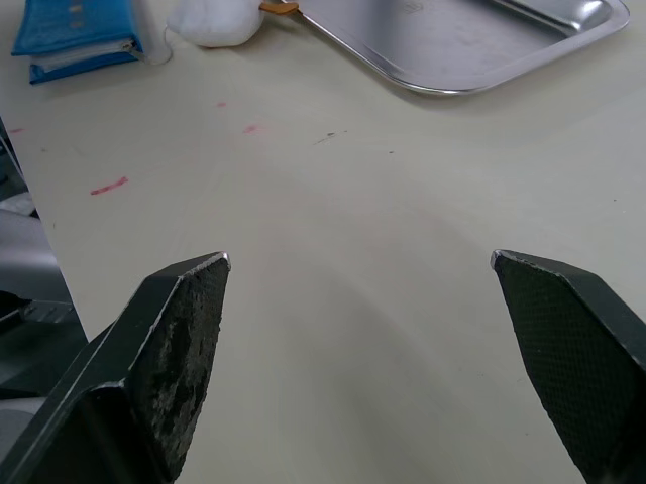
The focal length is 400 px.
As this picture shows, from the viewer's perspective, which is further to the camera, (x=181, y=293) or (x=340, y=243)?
(x=340, y=243)

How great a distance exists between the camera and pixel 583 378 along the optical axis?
0.220 ft

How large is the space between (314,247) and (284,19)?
0.245m

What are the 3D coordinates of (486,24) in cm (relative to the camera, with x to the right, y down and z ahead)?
(13.7, -18.2, 33.1)

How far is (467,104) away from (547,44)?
120 mm

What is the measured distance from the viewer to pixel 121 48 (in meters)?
0.287

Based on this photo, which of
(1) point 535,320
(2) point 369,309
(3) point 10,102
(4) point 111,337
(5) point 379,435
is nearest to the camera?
(4) point 111,337

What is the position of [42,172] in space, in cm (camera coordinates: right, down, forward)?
(-16.2, -3.8, 22.3)

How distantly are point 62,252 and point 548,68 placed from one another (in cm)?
32.3

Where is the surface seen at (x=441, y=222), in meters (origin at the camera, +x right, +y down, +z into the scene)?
(0.057, -0.008, 0.193)

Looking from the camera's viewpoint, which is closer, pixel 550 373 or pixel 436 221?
pixel 550 373

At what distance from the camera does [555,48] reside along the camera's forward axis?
10.24 inches

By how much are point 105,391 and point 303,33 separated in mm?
321

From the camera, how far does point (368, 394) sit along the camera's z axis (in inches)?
5.32

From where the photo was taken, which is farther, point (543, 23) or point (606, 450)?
point (543, 23)

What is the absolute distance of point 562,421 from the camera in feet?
0.242

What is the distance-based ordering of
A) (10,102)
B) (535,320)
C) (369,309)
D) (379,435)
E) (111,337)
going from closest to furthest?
(111,337)
(535,320)
(379,435)
(369,309)
(10,102)

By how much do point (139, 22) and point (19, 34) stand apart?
0.087m

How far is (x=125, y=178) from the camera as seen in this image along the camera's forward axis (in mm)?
218

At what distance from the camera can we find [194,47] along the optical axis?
1.005 feet

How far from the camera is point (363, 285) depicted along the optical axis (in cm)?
16.9

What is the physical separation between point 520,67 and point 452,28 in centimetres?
10.3

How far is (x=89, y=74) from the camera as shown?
290 millimetres
